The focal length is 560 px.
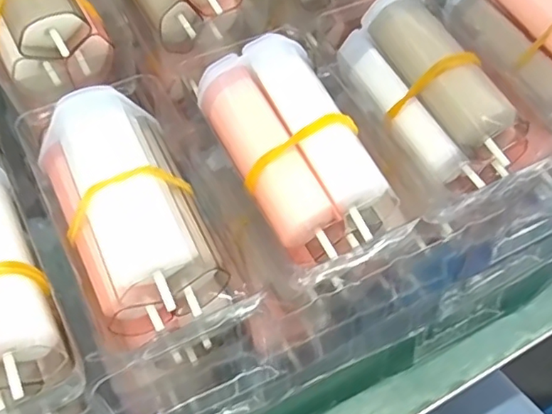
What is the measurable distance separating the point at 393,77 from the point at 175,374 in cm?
12.1

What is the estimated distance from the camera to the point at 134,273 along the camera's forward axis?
144mm

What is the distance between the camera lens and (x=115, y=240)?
0.479 feet

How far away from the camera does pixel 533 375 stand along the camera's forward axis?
1118 millimetres

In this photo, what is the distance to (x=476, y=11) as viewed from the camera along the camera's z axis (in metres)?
0.213

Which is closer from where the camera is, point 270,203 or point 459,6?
point 270,203

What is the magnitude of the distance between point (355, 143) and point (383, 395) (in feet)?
0.380

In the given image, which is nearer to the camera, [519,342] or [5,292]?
[5,292]

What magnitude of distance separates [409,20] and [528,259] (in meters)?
0.104

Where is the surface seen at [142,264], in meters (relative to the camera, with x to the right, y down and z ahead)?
(-0.035, 0.015, 0.145)

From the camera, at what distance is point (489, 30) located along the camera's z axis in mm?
209

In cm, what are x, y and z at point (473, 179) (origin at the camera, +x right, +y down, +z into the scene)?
(6.3, -0.9, 18.1)

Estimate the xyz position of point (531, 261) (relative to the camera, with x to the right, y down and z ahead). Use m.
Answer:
(0.101, 0.022, 0.222)

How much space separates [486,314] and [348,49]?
0.430 feet

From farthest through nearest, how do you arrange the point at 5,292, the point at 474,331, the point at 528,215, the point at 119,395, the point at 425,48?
the point at 474,331 > the point at 528,215 > the point at 425,48 > the point at 119,395 > the point at 5,292

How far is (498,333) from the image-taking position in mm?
245

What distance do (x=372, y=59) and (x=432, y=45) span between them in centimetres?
2.1

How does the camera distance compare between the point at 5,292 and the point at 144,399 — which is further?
the point at 144,399

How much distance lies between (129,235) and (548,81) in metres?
0.148

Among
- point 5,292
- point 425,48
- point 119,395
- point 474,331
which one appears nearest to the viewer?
point 5,292

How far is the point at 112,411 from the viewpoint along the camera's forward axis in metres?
0.163

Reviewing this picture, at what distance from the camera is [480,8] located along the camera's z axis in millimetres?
212

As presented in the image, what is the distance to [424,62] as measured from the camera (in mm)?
187
